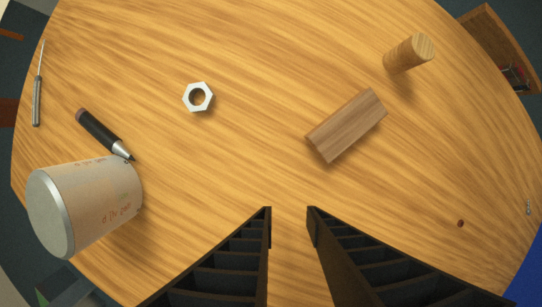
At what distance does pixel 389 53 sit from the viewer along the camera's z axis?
0.564 feet

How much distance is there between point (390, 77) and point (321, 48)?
0.253 ft

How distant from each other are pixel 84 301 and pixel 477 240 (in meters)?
2.295

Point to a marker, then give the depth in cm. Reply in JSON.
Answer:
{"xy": [102, 134], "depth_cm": 18.3}

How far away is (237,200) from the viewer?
0.205 m

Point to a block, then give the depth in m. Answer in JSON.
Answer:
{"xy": [346, 125], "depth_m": 0.171}

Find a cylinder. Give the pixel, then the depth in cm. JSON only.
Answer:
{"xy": [409, 54], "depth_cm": 14.1}

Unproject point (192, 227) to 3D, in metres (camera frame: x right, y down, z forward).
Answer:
(-0.082, 0.076, 0.209)

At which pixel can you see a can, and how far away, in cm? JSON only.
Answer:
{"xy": [81, 202], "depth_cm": 11.6}

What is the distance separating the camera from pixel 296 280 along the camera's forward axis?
21.4 centimetres

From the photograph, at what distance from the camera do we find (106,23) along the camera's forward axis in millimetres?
186

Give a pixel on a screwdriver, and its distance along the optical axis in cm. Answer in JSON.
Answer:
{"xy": [37, 94], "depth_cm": 18.5}

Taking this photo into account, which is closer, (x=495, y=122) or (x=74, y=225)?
(x=74, y=225)

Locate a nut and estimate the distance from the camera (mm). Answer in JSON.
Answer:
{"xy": [192, 93], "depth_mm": 187}

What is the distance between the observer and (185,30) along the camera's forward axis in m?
0.188

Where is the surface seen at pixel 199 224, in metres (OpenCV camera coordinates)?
(-0.073, 0.072, 0.208)

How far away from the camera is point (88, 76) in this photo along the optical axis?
0.193 m

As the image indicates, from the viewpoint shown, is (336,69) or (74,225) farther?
(336,69)

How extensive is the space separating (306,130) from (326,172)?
0.143 feet

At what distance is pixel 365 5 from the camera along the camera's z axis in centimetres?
18.1

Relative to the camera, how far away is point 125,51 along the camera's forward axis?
190 mm

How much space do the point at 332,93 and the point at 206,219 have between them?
173 mm

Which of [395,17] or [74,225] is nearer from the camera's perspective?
[74,225]
